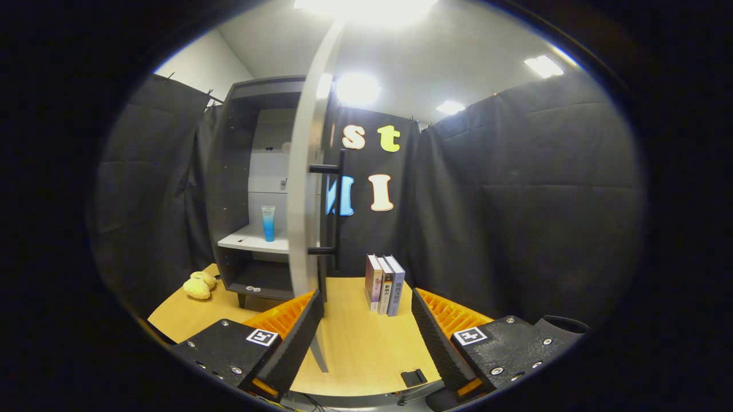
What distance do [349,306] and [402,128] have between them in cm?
149.7

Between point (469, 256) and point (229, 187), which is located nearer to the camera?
point (229, 187)

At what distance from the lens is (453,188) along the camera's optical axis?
3.449 feet

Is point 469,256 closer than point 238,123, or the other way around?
point 238,123

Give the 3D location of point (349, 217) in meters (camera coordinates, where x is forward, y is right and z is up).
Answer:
(1.282, -0.156, -0.033)

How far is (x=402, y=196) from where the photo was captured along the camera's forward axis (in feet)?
4.599

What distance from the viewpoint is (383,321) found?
625 millimetres

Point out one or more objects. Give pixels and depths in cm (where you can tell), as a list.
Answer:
- door (306, 189)
- cabinet (240, 189): 62.8 cm
- blue tube (268, 222): 55.8 cm
- yellow toy (198, 285)
- worktop (354, 344): 48.9 cm

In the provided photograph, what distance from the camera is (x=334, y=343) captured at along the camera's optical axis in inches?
19.06

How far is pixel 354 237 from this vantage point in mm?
1295

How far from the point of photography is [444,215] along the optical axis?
110.9 centimetres

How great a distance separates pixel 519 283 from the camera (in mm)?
573

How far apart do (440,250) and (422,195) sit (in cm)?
46.0

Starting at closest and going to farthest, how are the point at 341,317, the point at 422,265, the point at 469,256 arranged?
the point at 341,317
the point at 469,256
the point at 422,265

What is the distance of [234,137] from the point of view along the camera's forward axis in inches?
19.47

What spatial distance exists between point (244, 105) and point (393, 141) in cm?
114.1

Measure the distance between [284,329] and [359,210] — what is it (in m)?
1.228

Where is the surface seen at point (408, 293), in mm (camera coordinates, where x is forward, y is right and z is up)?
(829, 177, -450)
